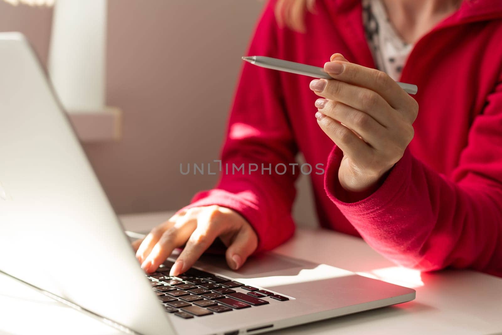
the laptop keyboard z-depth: 66.6 centimetres.
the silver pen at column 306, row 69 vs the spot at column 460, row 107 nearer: The silver pen at column 306, row 69.
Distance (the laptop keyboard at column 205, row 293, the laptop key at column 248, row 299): 3.8 centimetres.
